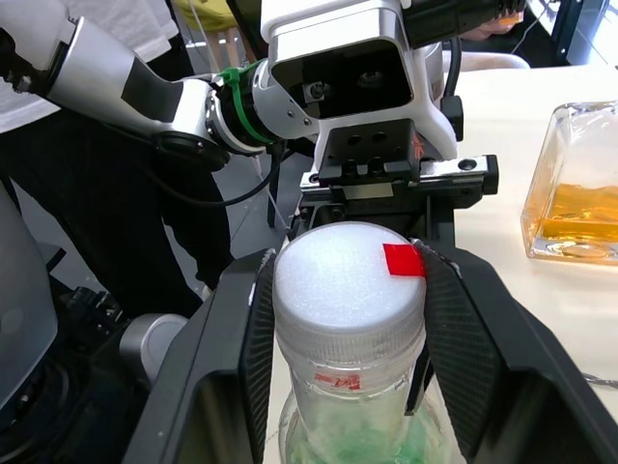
Taking depth into account, the surface at column 592, row 272 and the surface at column 319, row 324 are 12.1 inches apart.
Of the two, the surface at column 592, row 272 and the surface at column 319, row 324, the farther is the surface at column 592, row 272.
In the comparison between the surface at column 477, row 445 and the surface at column 84, row 78, the closer to the camera is the surface at column 477, row 445.
